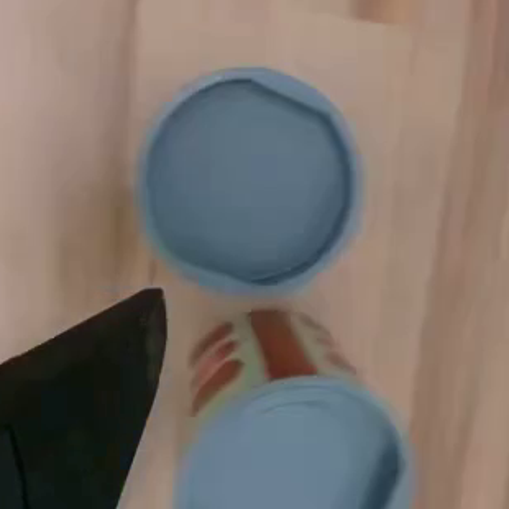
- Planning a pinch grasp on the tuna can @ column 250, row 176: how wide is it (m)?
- roughly 0.063 m
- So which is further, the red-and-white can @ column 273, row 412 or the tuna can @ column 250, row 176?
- It's the tuna can.
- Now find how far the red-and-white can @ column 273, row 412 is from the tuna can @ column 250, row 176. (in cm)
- About 6.6 cm.
